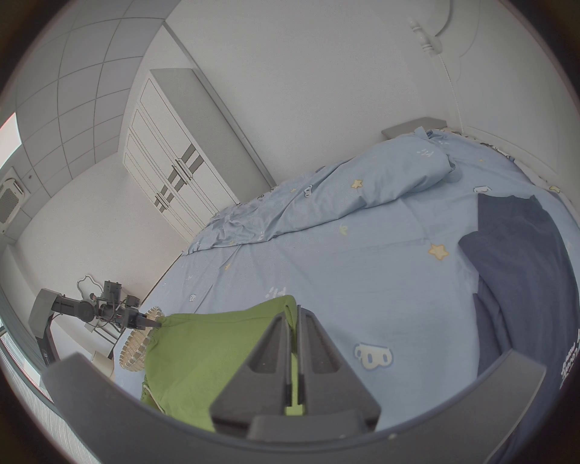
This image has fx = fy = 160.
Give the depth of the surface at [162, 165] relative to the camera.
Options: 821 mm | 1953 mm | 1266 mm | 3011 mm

1266 mm

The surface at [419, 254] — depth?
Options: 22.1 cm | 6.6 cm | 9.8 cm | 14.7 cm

22.1 cm

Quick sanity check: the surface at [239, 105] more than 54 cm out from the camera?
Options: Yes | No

Yes

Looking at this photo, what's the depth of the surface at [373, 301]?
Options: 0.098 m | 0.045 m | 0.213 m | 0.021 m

0.213 m

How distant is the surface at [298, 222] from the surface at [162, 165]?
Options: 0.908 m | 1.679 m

1.679 m

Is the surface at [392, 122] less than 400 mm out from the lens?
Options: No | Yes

No

